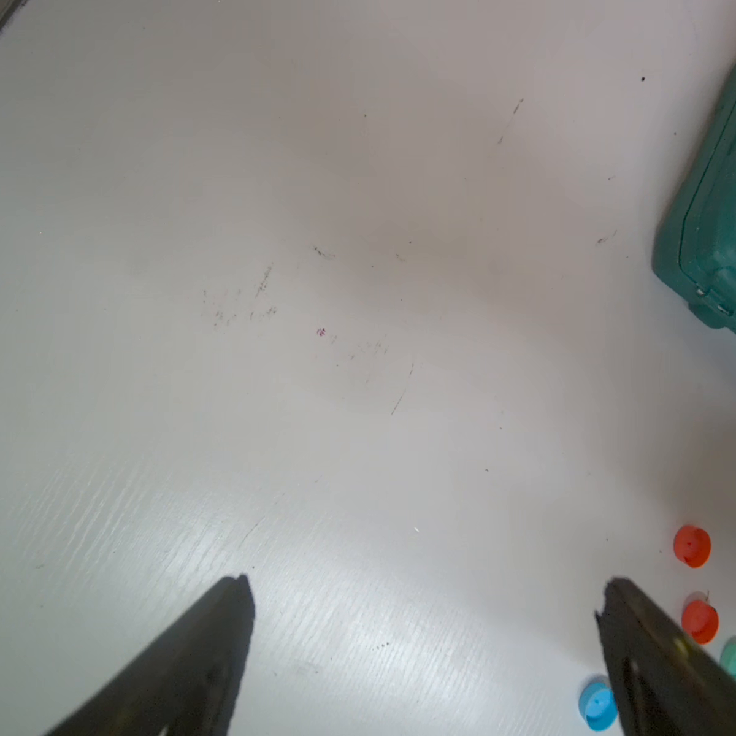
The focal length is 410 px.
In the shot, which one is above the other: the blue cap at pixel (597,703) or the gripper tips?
the gripper tips
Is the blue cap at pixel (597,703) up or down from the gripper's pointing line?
down
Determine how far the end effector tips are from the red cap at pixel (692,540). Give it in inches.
11.3 inches
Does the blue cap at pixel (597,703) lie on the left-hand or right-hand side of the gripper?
right
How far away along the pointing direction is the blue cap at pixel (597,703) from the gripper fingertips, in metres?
0.090 metres
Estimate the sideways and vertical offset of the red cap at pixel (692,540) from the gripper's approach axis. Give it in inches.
7.6 inches right; 6.0 inches down
